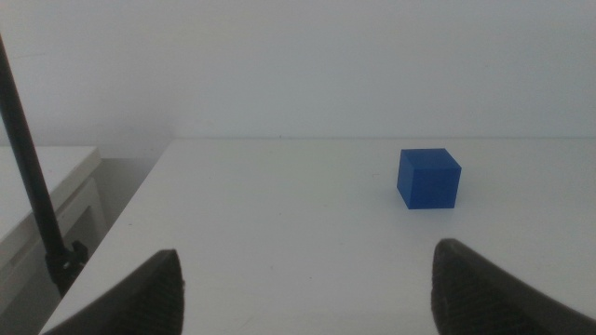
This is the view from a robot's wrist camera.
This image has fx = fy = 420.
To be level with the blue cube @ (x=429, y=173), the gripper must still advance 31cm.
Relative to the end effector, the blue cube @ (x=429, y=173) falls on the right.
